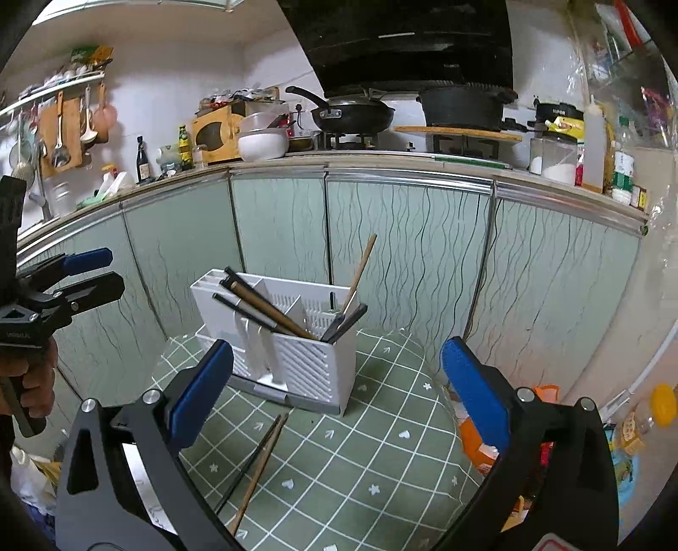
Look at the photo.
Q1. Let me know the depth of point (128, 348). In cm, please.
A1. 66.1 centimetres

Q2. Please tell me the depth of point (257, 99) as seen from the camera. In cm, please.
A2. 100.5 centimetres

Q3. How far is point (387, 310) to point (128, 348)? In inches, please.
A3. 35.4 inches

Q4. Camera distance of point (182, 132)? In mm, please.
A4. 1103 millimetres

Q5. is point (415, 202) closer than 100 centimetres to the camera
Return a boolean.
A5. True

